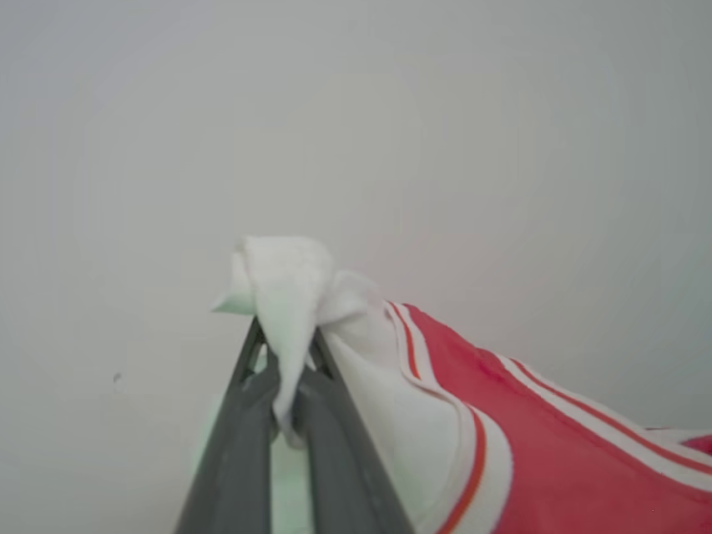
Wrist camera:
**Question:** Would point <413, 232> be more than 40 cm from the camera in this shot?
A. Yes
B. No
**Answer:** B

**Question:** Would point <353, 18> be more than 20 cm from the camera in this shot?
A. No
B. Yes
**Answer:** B

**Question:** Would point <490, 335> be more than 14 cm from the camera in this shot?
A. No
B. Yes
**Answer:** B

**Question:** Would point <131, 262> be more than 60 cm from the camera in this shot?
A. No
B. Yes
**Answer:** A

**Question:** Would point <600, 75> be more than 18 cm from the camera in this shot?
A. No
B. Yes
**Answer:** B

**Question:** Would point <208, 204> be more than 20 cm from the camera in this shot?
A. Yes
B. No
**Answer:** A

